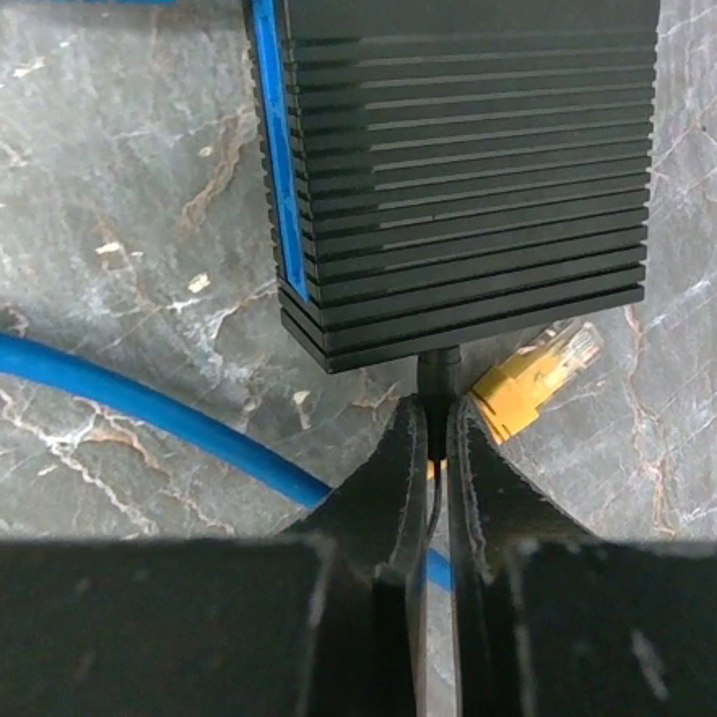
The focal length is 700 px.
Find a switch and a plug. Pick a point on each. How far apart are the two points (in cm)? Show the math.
Switch: pixel (469, 132), depth ~ 11.0 cm
Plug: pixel (439, 369), depth ~ 13.2 cm
Gap across the image ~ 3.9 cm
Depth gap = 13.2 - 11.0 = 2.2 cm
Distance = sqrt(gap across the image**2 + depth gap**2) = sqrt(3.9**2 + 2.2**2) = 4.5 cm
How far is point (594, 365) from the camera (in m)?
0.177
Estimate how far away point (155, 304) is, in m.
0.124
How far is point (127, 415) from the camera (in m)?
0.128
